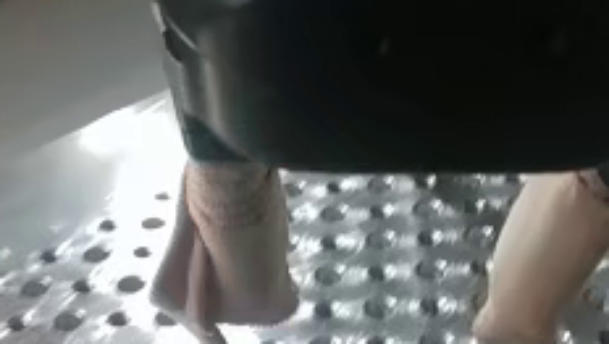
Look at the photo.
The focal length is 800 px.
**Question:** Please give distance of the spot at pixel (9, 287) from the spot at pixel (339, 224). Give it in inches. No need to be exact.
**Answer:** 4 in

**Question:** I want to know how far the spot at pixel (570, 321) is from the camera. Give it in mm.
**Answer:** 194 mm

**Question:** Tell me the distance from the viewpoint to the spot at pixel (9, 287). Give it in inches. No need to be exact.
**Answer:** 9 in

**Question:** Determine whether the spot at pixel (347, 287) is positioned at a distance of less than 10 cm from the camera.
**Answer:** no

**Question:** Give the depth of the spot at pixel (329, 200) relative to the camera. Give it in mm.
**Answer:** 250 mm

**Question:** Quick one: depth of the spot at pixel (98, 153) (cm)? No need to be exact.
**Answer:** 29 cm

